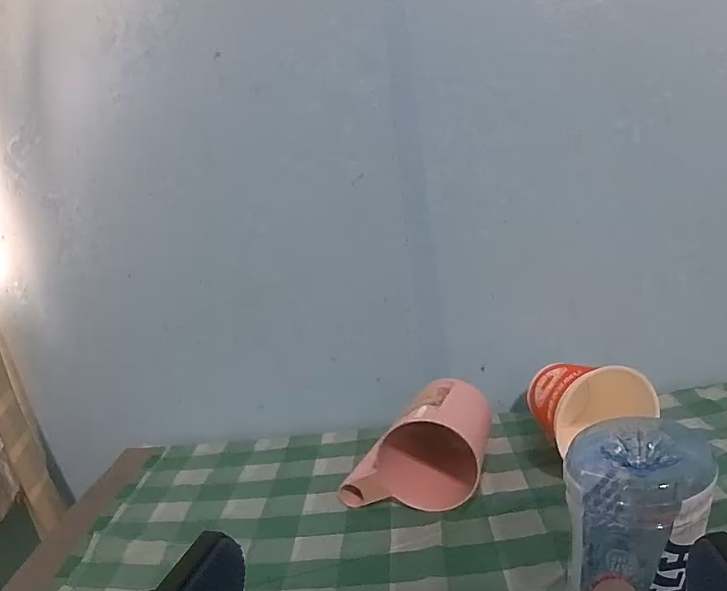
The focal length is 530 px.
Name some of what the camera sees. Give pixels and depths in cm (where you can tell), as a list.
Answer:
- pink mug [430, 457]: 39.5 cm
- red paper cup [595, 401]: 36.9 cm
- clear blue plastic cup [638, 539]

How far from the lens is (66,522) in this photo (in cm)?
39.1

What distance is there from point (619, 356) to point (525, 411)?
11.1 cm

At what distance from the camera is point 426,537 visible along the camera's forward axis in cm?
32.4

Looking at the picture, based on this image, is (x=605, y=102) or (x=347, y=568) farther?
(x=605, y=102)

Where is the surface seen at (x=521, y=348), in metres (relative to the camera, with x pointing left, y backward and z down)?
(-0.150, -0.489, 0.049)

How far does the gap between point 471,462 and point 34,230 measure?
0.526 meters

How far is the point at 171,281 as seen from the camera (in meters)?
0.513

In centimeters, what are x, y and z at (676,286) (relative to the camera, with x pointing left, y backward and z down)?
(-30.6, -45.9, -1.7)

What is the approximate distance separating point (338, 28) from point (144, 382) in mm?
404

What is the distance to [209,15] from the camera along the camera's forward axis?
461 mm

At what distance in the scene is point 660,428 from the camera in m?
0.211

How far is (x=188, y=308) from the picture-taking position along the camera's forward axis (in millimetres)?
516

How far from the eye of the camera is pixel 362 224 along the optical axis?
1.586ft

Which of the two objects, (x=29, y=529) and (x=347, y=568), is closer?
(x=347, y=568)

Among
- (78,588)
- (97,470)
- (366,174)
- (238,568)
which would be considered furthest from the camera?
(97,470)

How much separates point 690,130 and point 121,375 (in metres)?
0.639

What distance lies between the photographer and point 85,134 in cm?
49.5
